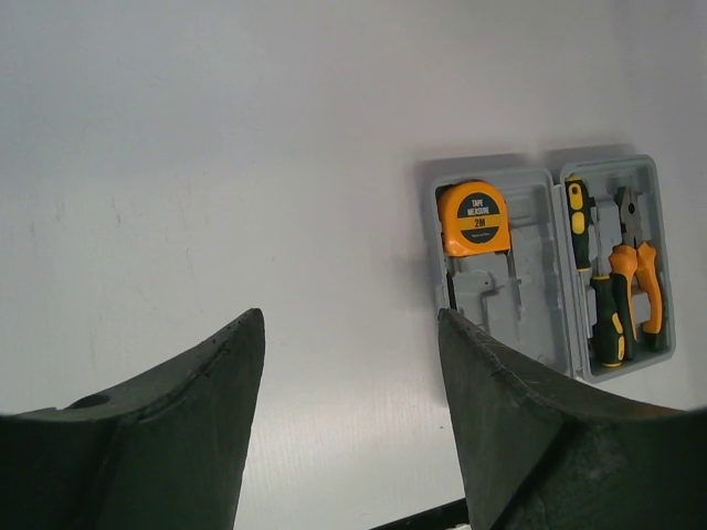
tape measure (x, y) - (x=474, y=219)
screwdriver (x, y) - (x=610, y=320)
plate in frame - No
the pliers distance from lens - 409 millimeters
